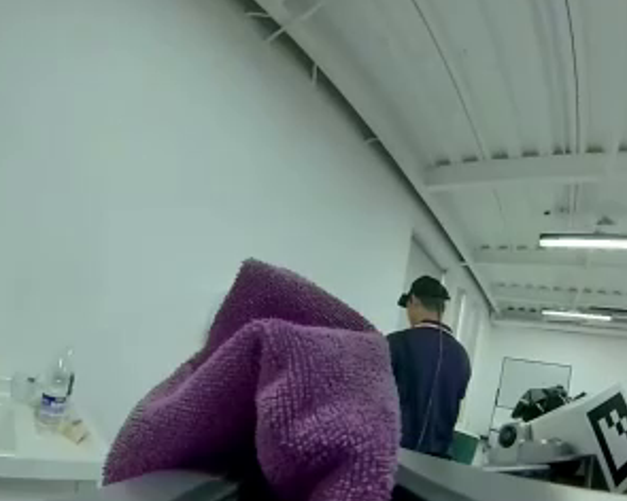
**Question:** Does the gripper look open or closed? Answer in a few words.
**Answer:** Closed on something

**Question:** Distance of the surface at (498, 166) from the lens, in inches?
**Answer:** 92.4

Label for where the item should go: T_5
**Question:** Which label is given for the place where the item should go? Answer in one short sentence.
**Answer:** The item should go to T_5.

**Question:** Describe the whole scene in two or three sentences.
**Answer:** A purple textured cloth fills the foreground, in front of the gripper at the bottom edge of the view. Behind it, a person in a cap and dark top stands facing away in a room with white walls and ceiling lights. A clear plastic bottle stands on a white surface to the left, and some equipment and a black-and-white marker are on the right.

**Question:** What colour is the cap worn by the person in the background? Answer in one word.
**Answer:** Black

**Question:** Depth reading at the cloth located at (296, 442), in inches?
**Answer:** 2.5

